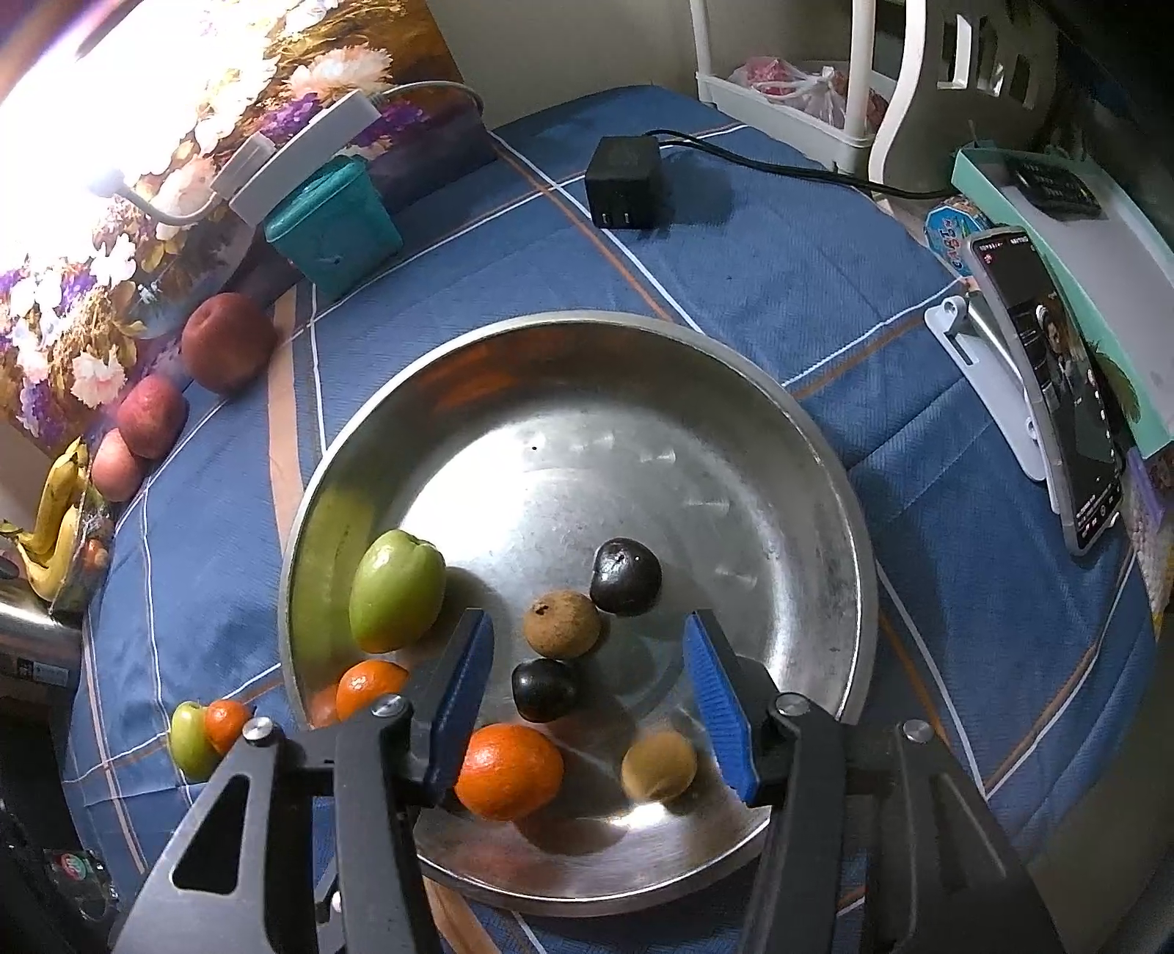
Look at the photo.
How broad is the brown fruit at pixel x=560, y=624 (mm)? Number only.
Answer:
27
